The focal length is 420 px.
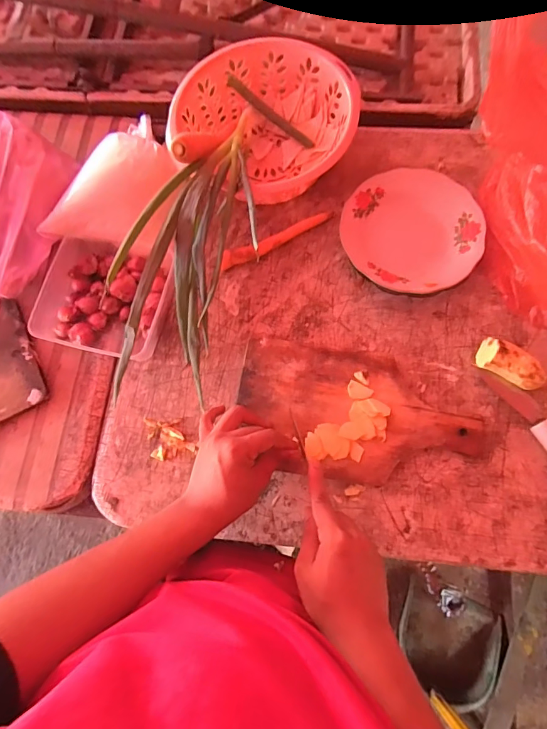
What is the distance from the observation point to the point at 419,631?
1142mm

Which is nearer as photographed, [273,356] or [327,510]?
[327,510]

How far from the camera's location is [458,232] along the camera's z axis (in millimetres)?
549

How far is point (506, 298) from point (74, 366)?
1.872 ft

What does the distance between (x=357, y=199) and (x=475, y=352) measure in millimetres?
250

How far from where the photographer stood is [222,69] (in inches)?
22.60

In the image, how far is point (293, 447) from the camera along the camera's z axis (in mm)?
470

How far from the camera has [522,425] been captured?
0.50 meters

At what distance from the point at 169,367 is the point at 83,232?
0.21m

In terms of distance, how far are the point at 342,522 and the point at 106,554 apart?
221 millimetres

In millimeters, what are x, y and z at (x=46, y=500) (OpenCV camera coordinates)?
(-279, 167, 513)

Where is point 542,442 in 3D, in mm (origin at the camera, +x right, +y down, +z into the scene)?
(314, 91, 489)

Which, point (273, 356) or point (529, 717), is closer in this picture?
point (273, 356)

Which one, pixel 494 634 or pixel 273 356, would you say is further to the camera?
pixel 494 634

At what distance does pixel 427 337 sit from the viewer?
541mm

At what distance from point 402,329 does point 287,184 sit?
240 mm

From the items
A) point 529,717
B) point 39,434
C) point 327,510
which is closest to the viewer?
point 327,510

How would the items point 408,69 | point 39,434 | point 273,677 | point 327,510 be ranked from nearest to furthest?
point 273,677, point 327,510, point 39,434, point 408,69

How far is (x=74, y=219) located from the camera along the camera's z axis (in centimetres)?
53.7

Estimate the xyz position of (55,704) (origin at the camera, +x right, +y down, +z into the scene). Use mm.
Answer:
(-110, 172, 211)

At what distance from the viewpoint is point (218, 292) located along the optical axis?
1.899ft

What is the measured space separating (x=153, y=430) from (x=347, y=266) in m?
0.34

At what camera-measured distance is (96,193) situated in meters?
0.54
